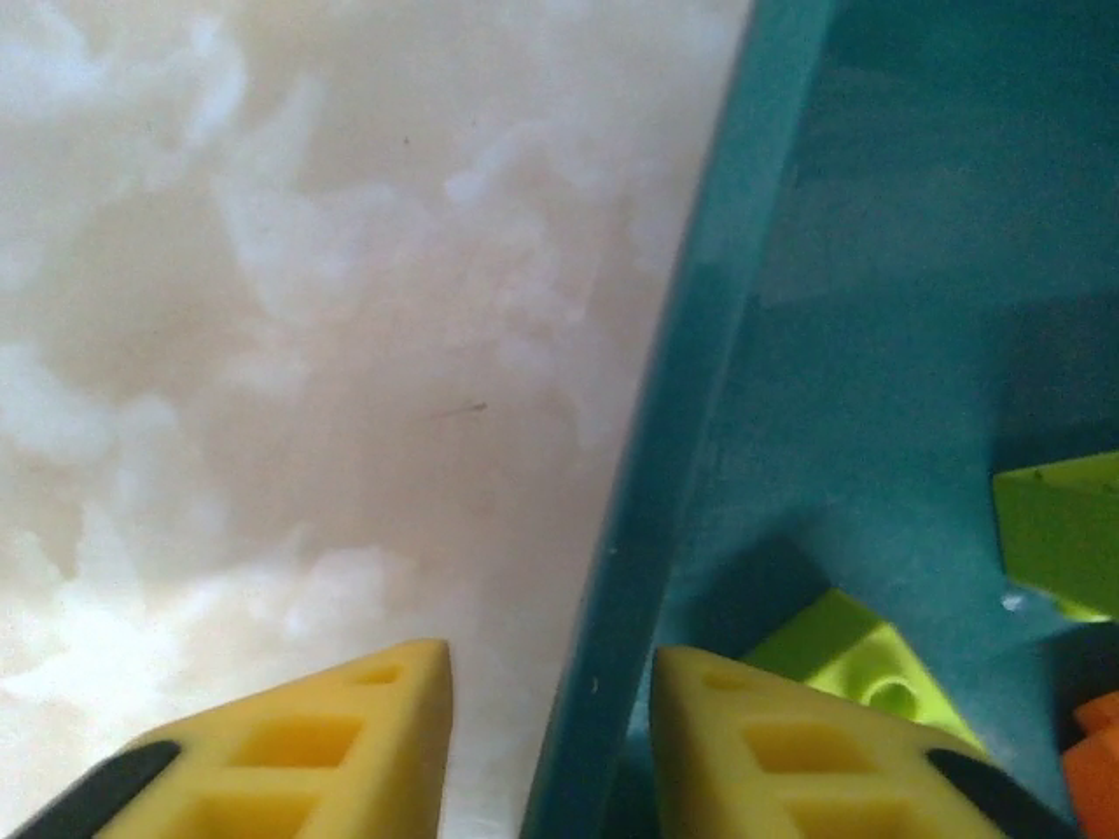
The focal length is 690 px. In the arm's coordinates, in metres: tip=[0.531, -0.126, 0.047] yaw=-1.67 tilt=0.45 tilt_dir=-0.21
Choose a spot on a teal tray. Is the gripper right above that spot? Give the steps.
Teal tray: pixel (892, 322)
Going straight down, the gripper lands at: (544, 618)
Offset right in the image ~ 0.059 m
Offset up in the image ~ 0.053 m
Image right, in the arm's axes = (cos(yaw), sin(yaw)) = (cos(-1.67), sin(-1.67)) = (-0.099, -0.995)
Image up, in the arm's axes = (-sin(yaw), cos(yaw)) = (0.995, -0.099)
Move = offset right * image right + offset up * image up = 0.059 * (-0.099, -0.995) + 0.053 * (0.995, -0.099) = (0.047, -0.064) m
Goal = tip + move = (0.531, -0.126) + (0.047, -0.064) = (0.578, -0.190) m
Length of the move = sqrt(0.047**2 + (-0.064)**2) = 0.079 m
Lined up (within 0.02 m)? 0.079 >= 0.02, so no
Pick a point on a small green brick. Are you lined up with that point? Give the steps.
Small green brick: pixel (1058, 507)
Going straight down, the gripper lands at: (544, 618)
Offset right in the image ~ 0.079 m
Offset up in the image ~ 0.022 m
Image right, in the arm's axes = (cos(yaw), sin(yaw)) = (cos(-1.67), sin(-1.67)) = (-0.099, -0.995)
Image up, in the arm's axes = (-sin(yaw), cos(yaw)) = (0.995, -0.099)
Move = offset right * image right + offset up * image up = 0.079 * (-0.099, -0.995) + 0.022 * (0.995, -0.099) = (0.014, -0.081) m
Goal = tip + move = (0.531, -0.126) + (0.014, -0.081) = (0.545, -0.207) m
Length of the move = sqrt(0.014**2 + (-0.081)**2) = 0.082 m
Lined up (within 0.02 m)? 0.082 >= 0.02, so no
